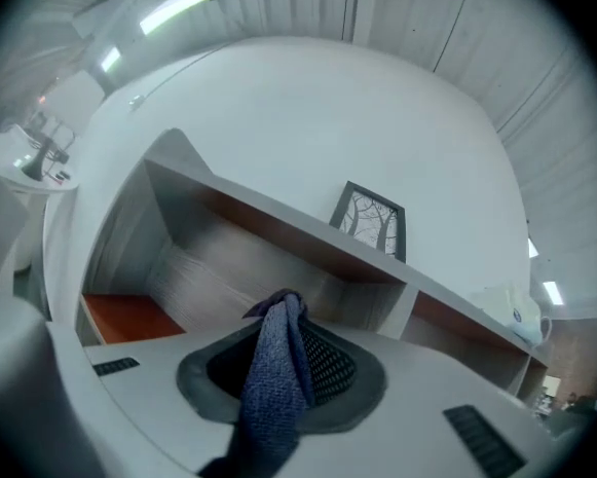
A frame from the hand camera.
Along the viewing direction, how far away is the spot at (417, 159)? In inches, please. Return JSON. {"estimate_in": 11.7}
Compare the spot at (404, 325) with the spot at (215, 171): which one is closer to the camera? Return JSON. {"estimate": "spot at (404, 325)"}
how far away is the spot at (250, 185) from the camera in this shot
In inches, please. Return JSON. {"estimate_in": 10.8}
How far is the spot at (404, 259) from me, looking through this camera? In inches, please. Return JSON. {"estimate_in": 7.5}
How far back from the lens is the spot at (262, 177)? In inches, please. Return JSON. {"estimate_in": 11.0}
